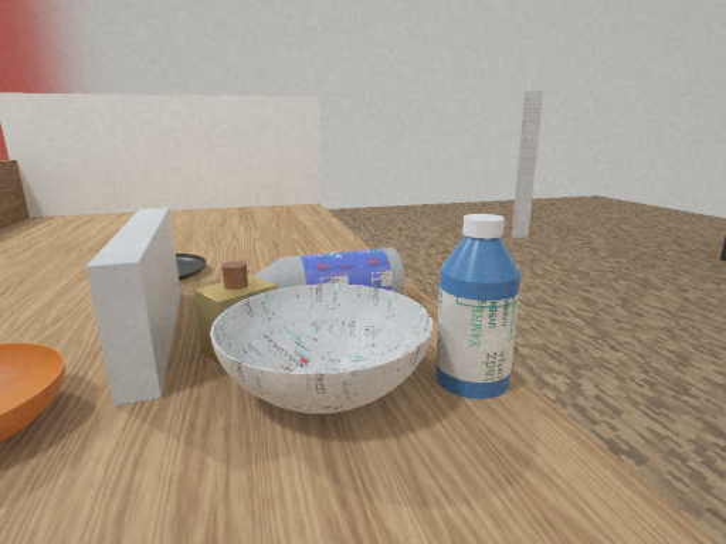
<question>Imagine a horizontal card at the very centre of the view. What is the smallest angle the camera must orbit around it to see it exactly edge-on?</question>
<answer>17 degrees</answer>
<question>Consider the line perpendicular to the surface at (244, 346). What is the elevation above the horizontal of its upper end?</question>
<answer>39 degrees</answer>
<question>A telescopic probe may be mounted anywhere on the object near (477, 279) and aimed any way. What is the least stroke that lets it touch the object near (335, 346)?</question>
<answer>0.4 in</answer>
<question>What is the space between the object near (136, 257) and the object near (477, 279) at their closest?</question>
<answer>8.9 in</answer>
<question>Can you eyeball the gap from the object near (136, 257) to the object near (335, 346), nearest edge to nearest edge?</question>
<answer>1.9 in</answer>
